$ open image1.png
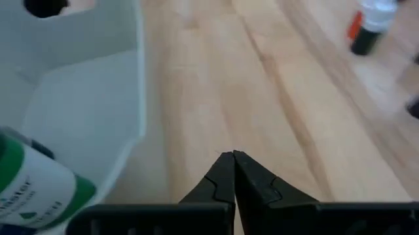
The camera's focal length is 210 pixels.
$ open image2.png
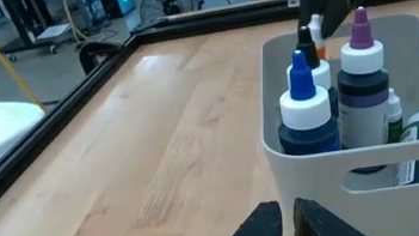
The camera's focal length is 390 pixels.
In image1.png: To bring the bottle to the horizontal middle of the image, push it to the left.
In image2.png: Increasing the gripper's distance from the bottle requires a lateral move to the left.
